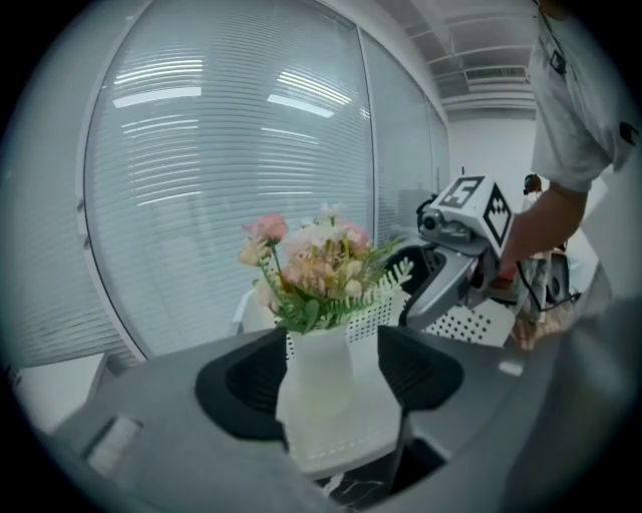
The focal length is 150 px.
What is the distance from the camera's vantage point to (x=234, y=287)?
0.449 meters

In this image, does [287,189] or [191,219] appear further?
[287,189]

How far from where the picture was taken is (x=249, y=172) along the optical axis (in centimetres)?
39.7

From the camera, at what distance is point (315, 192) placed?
554mm

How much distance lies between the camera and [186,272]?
1.123 feet

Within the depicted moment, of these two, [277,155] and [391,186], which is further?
[391,186]

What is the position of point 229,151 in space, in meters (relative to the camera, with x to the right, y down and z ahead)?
(-0.281, -0.295, 0.343)

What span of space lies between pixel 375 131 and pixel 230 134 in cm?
70.8

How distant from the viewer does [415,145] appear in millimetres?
978

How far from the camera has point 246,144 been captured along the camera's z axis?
366 millimetres

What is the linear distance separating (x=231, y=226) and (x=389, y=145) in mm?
954

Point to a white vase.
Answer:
(319, 372)

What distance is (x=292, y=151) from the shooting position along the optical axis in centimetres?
45.8

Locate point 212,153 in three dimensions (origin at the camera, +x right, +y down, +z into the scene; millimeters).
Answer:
(-319, -280, 316)

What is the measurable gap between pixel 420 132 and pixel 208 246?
1741 mm

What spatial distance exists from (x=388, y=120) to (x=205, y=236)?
44.50 inches

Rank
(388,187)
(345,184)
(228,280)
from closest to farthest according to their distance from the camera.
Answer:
(228,280)
(345,184)
(388,187)

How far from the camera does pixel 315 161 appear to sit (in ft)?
1.707
